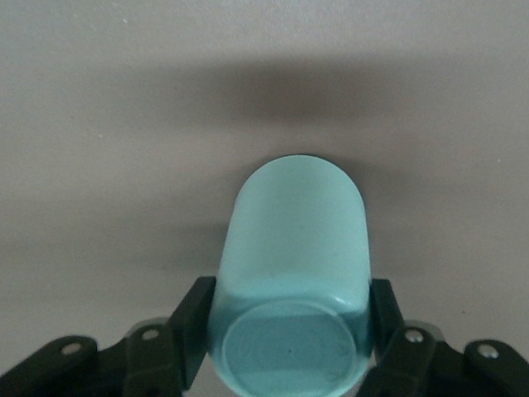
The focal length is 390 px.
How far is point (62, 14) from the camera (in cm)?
17.3
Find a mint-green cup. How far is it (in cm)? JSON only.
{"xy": [289, 328], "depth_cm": 12.4}
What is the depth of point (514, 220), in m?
0.210
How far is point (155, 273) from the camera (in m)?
0.216
